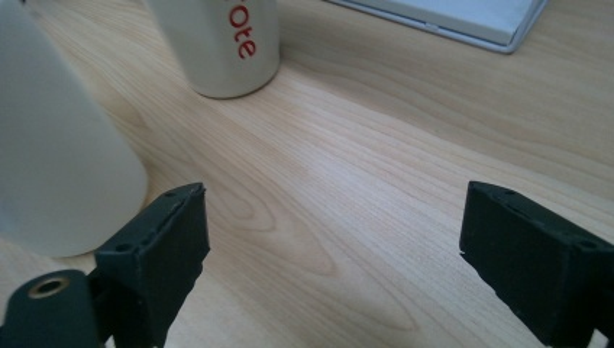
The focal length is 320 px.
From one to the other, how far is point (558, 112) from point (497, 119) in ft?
0.12

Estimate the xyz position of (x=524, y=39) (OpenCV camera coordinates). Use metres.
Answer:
(0.161, -0.099, 0.230)

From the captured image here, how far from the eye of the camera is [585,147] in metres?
0.17

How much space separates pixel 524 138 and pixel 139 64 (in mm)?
274

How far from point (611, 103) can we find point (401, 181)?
5.62 inches

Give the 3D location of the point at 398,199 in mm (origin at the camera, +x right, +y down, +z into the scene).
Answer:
(48, 13, 163)

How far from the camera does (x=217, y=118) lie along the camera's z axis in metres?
0.21

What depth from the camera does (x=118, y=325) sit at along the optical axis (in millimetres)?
62

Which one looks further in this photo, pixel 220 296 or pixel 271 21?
pixel 271 21

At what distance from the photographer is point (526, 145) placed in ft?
0.58

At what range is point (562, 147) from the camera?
174mm

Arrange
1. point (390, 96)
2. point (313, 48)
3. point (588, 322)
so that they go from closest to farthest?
point (588, 322) → point (390, 96) → point (313, 48)

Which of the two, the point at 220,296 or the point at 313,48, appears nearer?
the point at 220,296

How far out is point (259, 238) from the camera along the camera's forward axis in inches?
6.13

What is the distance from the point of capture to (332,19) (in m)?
0.26

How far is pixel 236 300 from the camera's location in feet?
0.46

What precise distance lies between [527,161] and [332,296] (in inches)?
5.07
